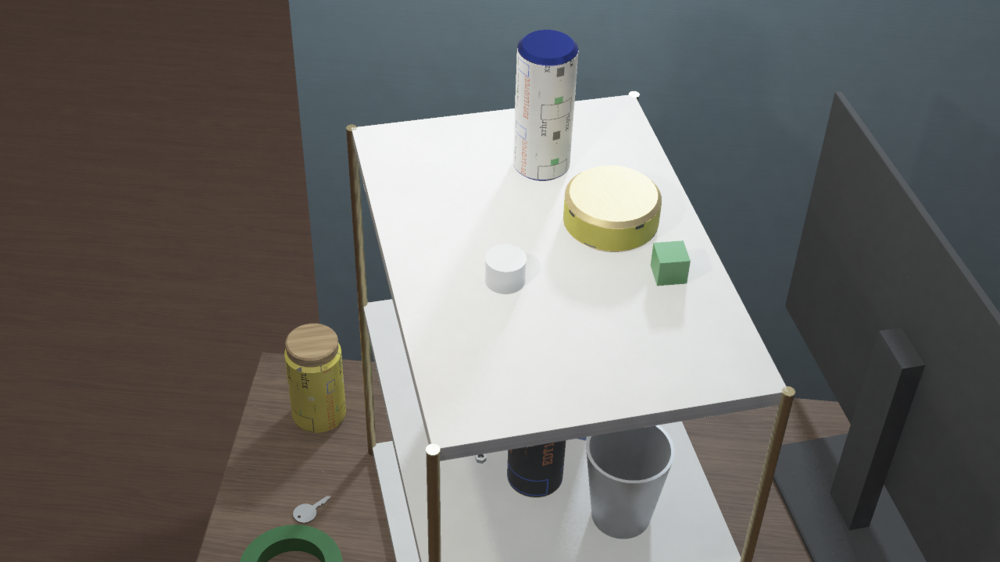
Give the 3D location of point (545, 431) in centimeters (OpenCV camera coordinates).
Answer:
(3.5, 11.4, 102.4)

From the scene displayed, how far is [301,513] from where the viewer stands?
61.18 inches

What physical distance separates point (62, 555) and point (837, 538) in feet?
4.579

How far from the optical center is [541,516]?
125.5cm

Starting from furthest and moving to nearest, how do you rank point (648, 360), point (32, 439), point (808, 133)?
point (32, 439), point (808, 133), point (648, 360)

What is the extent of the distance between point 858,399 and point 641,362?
0.486m

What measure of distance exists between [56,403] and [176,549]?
1.435 ft

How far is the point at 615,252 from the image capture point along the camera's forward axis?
117.4 cm

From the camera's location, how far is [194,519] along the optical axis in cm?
238.8

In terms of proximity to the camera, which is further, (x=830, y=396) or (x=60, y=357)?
(x=60, y=357)

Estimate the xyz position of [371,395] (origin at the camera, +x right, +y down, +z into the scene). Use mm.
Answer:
(-148, 131, 1552)

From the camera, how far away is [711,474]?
1613 millimetres

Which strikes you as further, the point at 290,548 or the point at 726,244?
the point at 726,244

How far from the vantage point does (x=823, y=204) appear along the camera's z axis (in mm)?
1552

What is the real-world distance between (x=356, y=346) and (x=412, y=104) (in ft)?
1.653

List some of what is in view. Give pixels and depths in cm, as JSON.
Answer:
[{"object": "block", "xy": [670, 263], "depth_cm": 112.8}, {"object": "cup", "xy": [631, 462], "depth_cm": 125.0}]

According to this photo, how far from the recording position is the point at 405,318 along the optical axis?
3.637 feet

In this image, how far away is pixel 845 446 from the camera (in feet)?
4.995
